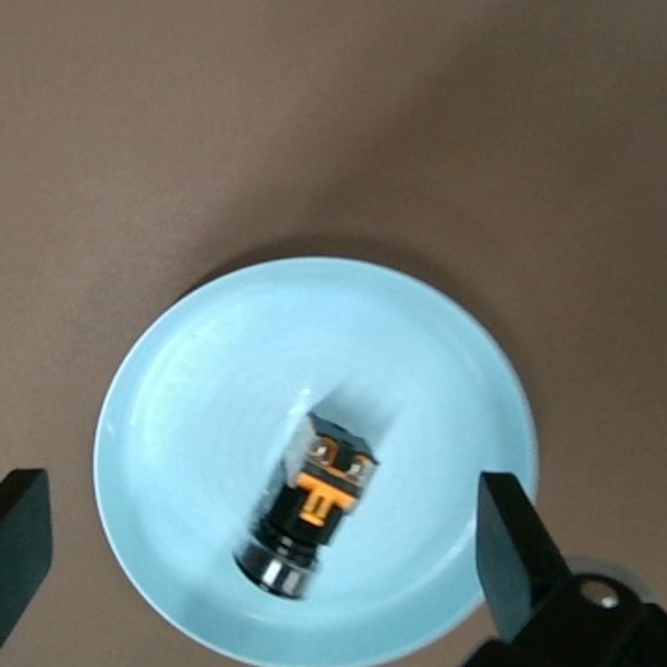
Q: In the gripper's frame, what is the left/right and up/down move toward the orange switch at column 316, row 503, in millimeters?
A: right: 13 millimetres, down: 48 millimetres
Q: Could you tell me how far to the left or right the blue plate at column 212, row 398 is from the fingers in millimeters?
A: left: 32 millimetres
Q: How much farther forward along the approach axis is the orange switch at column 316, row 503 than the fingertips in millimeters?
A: approx. 107 millimetres
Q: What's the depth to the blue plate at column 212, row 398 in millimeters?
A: approx. 307 millimetres
